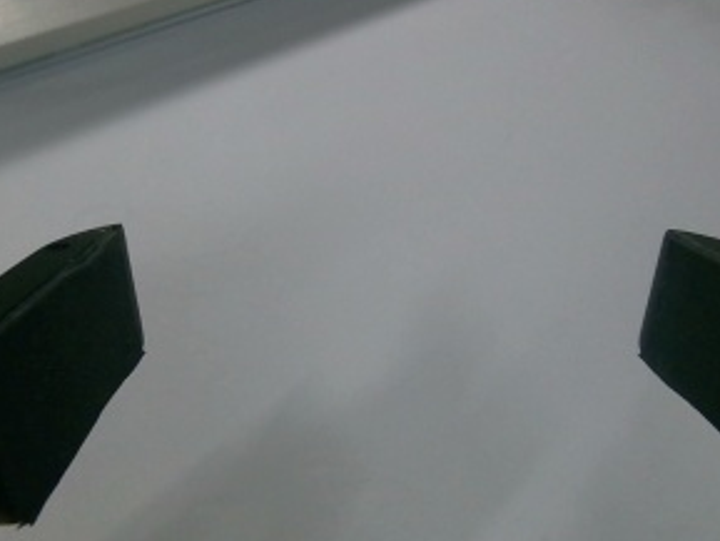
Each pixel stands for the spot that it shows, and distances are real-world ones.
The segment joining the point at (x=429, y=170) and the point at (x=564, y=46) has a length of thirteen centimetres.
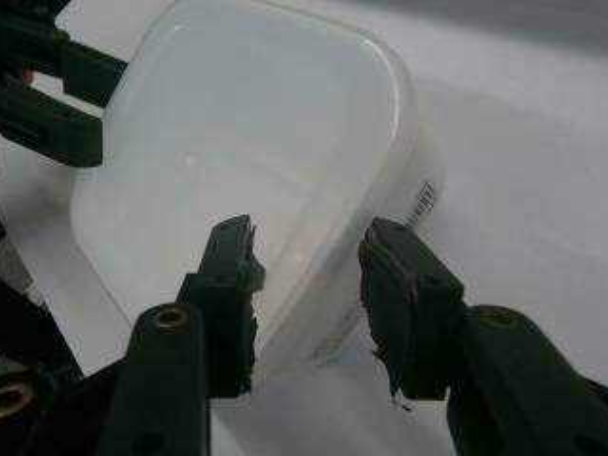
The segment joining the point at (x=523, y=339) and the point at (x=390, y=21) has a length of twenty-one centimetres.
